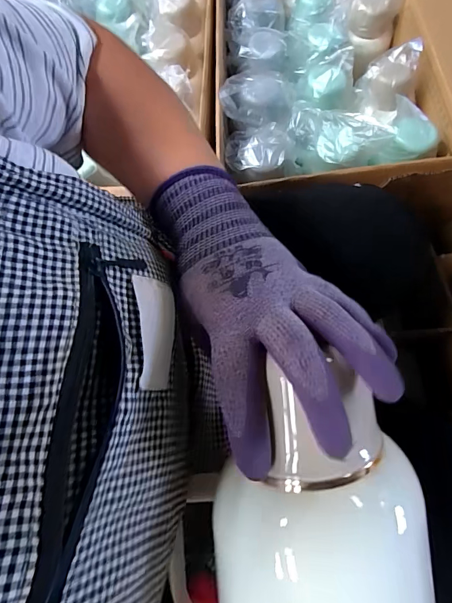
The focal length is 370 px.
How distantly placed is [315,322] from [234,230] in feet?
0.279

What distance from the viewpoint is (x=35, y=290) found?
0.180 m

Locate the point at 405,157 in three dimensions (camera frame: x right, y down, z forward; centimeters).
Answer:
(31.5, -25.3, 55.4)

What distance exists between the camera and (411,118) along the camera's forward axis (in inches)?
21.23

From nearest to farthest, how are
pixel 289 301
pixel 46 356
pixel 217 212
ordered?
pixel 46 356 < pixel 289 301 < pixel 217 212

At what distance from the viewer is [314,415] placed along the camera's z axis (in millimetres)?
184

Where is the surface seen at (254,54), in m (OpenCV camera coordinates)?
(0.061, -0.496, 0.641)

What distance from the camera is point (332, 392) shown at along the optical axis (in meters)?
0.184

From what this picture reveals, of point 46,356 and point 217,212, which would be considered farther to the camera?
point 217,212

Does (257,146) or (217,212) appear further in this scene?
(257,146)

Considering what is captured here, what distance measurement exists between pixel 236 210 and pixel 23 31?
0.597 ft

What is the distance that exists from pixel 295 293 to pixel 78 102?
0.220 metres

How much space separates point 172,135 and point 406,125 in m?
0.458

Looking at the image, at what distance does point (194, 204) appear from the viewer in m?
0.256

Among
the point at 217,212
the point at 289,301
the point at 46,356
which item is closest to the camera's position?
the point at 46,356

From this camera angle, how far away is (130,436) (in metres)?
0.202

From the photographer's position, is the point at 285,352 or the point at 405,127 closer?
the point at 285,352

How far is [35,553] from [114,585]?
2.04 inches

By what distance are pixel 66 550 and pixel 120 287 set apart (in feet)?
0.367

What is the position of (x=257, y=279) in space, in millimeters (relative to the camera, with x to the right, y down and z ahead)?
(23, -18, 222)

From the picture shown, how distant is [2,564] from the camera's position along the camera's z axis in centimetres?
16.1

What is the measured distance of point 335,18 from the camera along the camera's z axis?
2.027ft

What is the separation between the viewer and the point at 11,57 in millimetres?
231
